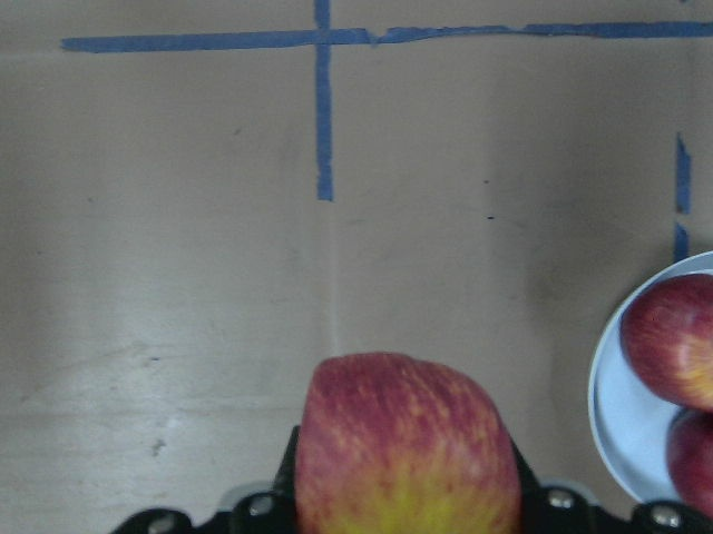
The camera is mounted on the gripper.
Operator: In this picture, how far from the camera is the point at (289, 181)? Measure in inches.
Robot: about 13.0 in
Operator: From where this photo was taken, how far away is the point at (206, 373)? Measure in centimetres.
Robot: about 34.0 cm
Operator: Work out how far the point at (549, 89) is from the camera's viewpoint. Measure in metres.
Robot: about 0.330 m
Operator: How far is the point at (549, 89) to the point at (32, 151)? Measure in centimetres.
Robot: about 33.2 cm
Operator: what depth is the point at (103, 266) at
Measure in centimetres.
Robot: about 33.2 cm
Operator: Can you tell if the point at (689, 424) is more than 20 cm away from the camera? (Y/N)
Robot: Y
